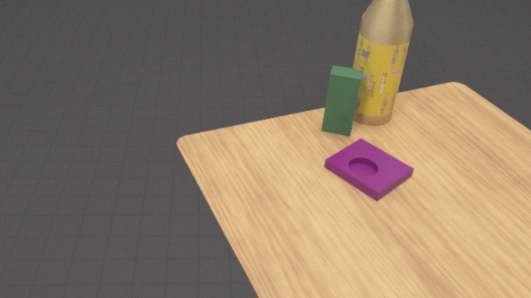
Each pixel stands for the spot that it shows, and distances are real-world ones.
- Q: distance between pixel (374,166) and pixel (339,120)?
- 7.7 centimetres
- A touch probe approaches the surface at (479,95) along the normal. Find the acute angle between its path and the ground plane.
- 89°
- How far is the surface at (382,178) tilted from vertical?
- 90°
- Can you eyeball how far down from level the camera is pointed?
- 37°
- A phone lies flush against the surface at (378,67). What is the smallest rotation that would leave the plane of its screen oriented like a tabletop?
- 90°
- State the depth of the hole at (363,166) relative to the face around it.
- 0.8 centimetres
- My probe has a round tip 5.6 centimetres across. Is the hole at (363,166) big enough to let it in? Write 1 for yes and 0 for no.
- 0
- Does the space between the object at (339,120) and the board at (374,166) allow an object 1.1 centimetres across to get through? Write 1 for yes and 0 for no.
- 1
